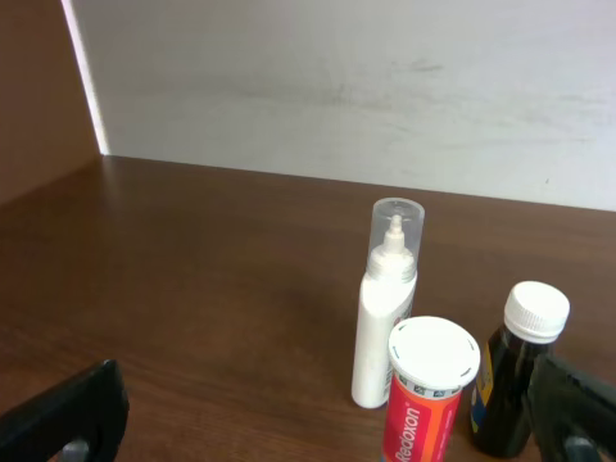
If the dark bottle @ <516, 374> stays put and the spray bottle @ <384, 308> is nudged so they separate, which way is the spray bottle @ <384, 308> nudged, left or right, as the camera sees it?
Left.
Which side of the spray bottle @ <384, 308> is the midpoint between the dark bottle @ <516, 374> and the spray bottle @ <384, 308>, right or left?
Right.
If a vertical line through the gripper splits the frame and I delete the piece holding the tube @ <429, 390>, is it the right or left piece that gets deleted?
Right.
